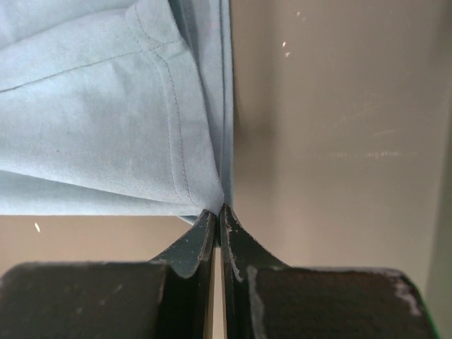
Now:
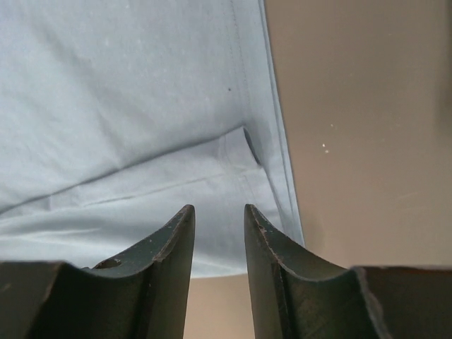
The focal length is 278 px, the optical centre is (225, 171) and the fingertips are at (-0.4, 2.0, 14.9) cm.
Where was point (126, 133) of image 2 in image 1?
out of view
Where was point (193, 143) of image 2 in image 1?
[101, 7]
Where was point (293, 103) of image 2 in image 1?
out of view
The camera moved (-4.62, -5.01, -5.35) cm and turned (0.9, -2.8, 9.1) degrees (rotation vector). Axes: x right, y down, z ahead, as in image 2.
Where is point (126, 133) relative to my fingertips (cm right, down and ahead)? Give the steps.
In image 1: out of view, so can't triangulate
Depth by eye ≈ 22.5 cm
Right of the camera = (x - centre x) × depth / focal length = (126 - 225) × 22.5 / 278 = -8.0 cm
Down from the camera = (y - centre y) × depth / focal length = (133 - 171) × 22.5 / 278 = -3.1 cm
From the fingertips = (right, down, depth) - fingertips = (-8.0, -3.1, 22.5) - (-0.4, 2.0, 14.9) = (-7.6, -5.1, 7.6) cm
Would the fingertips close on that exact spot? no
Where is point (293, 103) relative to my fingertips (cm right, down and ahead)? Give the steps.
In image 1: out of view, so can't triangulate
Depth by eye ≈ 19.1 cm
Right of the camera = (x - centre x) × depth / focal length = (293 - 225) × 19.1 / 278 = 4.7 cm
Down from the camera = (y - centre y) × depth / focal length = (103 - 171) × 19.1 / 278 = -4.7 cm
From the fingertips = (right, down, depth) - fingertips = (4.7, -4.7, 19.1) - (-0.4, 2.0, 14.9) = (5.1, -6.7, 4.2) cm
Would the fingertips close on that exact spot? no
